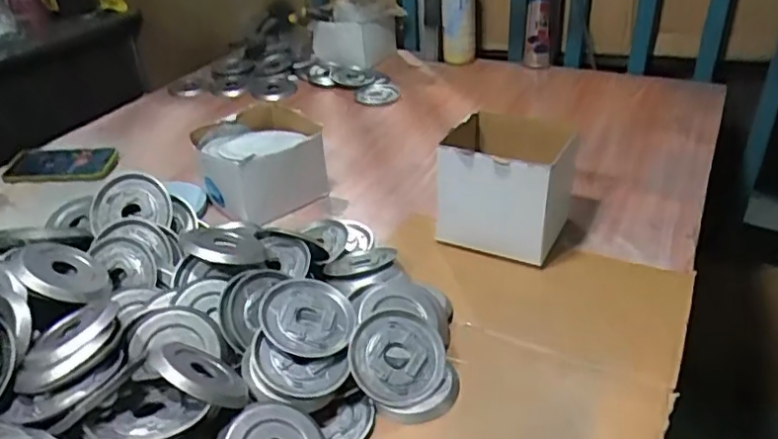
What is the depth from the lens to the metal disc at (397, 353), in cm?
54.7
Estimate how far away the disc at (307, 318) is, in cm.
55.7
